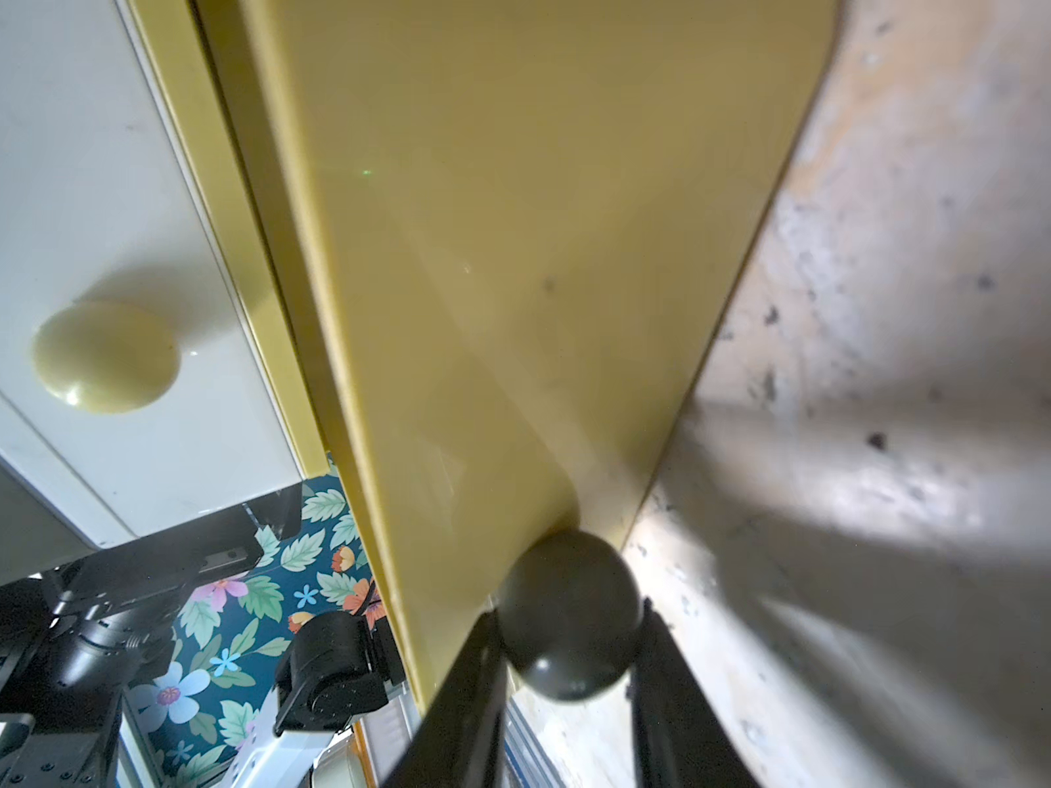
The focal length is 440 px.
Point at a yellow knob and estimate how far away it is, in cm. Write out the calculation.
Position in the image: (105, 349)
Opposite edges: (106, 302), (106, 413)
Span in pixels = 413 − 302 = 111 px
Physical span ≈ 2.8 cm
Distance = focal length × physical span / span in pixels = 440 × 2.8 / 111 = 11.1 cm
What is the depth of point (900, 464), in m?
0.060
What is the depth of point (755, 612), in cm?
8.9
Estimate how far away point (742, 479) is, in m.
0.083
